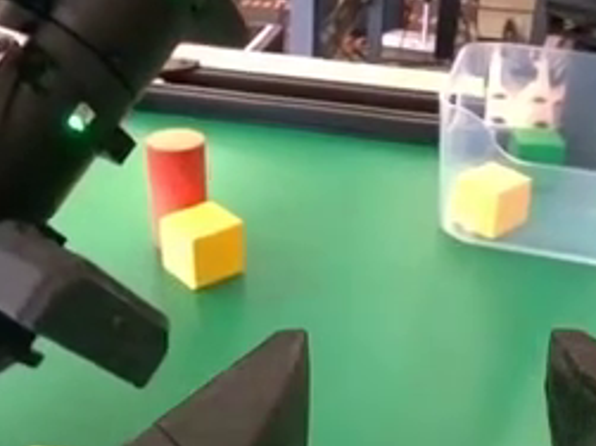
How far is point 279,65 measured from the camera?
2.223ft

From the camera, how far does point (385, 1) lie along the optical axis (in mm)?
2635

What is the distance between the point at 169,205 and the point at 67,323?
209 mm

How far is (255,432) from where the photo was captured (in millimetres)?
73

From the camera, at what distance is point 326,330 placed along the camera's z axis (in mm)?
359

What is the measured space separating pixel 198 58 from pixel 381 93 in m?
0.173

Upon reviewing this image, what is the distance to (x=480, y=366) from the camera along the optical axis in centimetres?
33.5

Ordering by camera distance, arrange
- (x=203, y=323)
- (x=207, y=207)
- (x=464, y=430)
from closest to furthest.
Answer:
1. (x=464, y=430)
2. (x=203, y=323)
3. (x=207, y=207)

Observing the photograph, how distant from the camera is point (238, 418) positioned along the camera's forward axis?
0.077 metres

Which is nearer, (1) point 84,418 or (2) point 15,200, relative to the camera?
(2) point 15,200

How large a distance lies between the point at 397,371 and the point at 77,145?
0.164 meters

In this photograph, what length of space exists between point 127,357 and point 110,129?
87mm

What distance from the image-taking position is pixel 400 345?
34.8 cm

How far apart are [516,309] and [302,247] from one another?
0.121 metres

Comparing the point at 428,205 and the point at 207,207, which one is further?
the point at 428,205

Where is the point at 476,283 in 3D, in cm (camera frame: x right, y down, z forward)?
(9.3, 3.1, 39.4)

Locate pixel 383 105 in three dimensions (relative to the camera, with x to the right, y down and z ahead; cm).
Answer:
(6.7, -9.1, 59.4)

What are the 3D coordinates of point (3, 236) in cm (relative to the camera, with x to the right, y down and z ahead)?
(-7.5, 0.3, 20.5)

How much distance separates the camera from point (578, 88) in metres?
0.495

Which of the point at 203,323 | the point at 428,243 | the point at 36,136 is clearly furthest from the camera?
the point at 428,243

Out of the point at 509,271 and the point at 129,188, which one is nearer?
the point at 509,271

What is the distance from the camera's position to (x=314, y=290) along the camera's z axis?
0.388m

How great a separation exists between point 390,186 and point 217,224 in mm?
150
